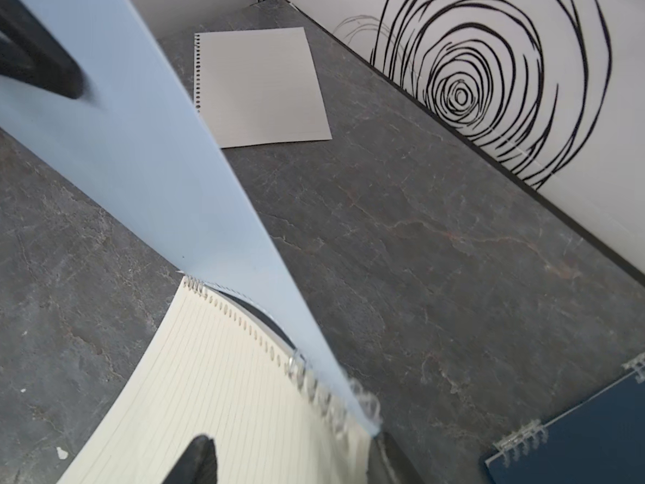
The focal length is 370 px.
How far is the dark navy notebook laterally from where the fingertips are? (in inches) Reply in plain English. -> That's 10.3 inches to the right.
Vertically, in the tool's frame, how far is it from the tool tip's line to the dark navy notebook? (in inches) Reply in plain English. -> The dark navy notebook is 7.3 inches down.
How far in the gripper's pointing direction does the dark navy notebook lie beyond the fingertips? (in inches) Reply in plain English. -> 4.3 inches ahead.
